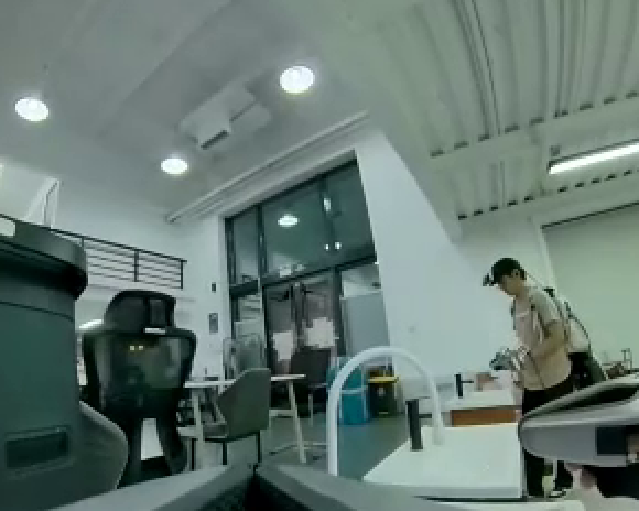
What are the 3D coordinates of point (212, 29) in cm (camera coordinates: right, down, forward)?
(-126.2, -303.6, 389.8)

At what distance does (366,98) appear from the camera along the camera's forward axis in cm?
207.5

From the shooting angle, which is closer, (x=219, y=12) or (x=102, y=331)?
(x=102, y=331)

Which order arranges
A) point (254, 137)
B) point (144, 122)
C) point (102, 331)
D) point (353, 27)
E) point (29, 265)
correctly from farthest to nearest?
point (254, 137), point (144, 122), point (353, 27), point (102, 331), point (29, 265)

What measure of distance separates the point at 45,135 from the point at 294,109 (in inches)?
170.57

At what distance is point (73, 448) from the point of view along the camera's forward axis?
1.261ft

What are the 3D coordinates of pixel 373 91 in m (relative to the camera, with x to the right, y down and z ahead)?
(0.355, -1.015, 2.034)

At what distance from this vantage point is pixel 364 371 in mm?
4420

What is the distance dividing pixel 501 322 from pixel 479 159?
2.191 meters

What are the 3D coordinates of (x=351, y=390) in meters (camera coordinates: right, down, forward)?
(0.453, 1.724, 4.103)

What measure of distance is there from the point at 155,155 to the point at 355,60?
534.7cm

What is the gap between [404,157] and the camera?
2767mm

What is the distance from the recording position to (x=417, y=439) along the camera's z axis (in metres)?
1.064

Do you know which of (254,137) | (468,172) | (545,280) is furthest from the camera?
(254,137)

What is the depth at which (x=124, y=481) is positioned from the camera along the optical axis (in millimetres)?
903

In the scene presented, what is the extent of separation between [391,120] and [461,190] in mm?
2032

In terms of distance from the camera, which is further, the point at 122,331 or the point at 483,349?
the point at 483,349

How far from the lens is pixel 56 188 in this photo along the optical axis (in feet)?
15.846

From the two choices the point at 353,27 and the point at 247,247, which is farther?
the point at 247,247

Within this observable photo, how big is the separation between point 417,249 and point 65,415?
15.833 feet

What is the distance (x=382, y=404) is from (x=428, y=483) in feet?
12.888

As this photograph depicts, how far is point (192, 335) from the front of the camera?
4.435ft

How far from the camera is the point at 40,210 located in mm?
4718
